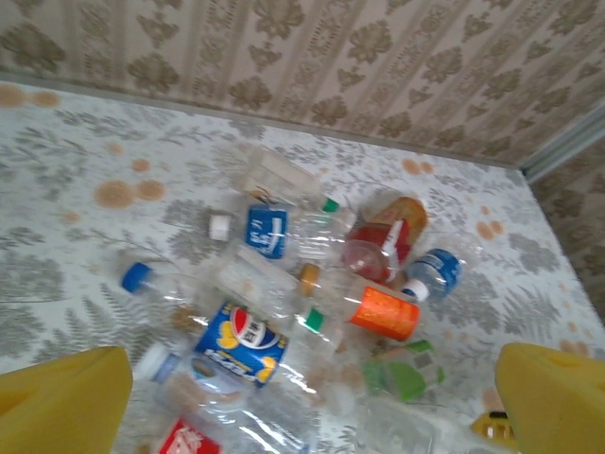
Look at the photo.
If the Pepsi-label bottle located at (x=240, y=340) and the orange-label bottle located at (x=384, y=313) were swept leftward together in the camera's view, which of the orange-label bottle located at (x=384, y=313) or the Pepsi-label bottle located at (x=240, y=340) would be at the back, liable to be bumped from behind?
The orange-label bottle.

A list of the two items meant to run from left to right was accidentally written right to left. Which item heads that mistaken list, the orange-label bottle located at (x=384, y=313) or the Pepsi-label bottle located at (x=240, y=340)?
The orange-label bottle.

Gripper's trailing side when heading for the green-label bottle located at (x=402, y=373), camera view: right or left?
Left.

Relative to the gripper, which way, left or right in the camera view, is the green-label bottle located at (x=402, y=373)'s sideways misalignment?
Right.

